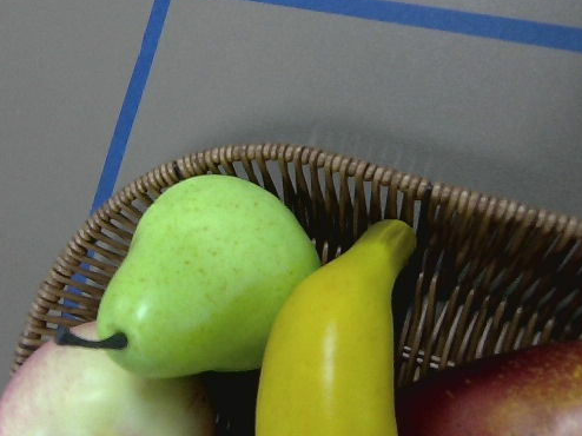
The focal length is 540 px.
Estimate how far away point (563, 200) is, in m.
0.215
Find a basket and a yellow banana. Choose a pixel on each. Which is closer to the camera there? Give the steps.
Basket: at (504, 275), depth ≈ 20.3 cm
Yellow banana: at (326, 374), depth ≈ 15.2 cm
Comparison: 15.2 < 20.3
Answer: yellow banana
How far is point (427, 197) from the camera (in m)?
0.194
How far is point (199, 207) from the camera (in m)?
0.188
